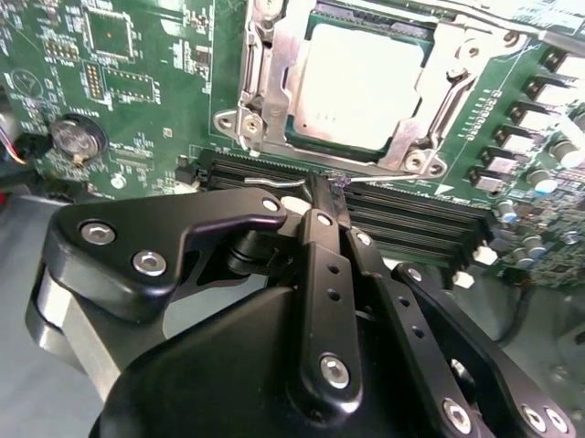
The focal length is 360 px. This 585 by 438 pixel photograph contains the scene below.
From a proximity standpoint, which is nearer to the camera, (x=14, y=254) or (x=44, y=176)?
(x=14, y=254)

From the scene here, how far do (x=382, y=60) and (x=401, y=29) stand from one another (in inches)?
0.43

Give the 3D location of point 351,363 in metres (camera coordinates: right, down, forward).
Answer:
(0.011, 0.027, 0.066)

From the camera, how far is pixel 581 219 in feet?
0.56

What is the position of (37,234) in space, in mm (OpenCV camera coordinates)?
(-124, 9, 175)

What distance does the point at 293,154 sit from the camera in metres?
0.16

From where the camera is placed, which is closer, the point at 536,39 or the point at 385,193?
the point at 536,39

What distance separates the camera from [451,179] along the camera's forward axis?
0.16m

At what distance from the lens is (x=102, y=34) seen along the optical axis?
0.13m

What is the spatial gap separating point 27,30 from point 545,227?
0.24 metres

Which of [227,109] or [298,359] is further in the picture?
[227,109]

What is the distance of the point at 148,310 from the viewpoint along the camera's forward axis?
6.9 centimetres

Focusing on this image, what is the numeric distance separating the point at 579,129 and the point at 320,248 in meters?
0.12

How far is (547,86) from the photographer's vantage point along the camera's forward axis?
0.407 feet

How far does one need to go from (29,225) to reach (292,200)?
0.456 ft

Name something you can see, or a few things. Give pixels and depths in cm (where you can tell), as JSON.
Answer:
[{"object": "lever wire", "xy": [263, 181]}, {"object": "cpu cover", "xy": [272, 90], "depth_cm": 13.5}]

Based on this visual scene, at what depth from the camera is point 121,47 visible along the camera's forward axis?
0.448 feet

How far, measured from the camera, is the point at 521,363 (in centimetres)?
17.5
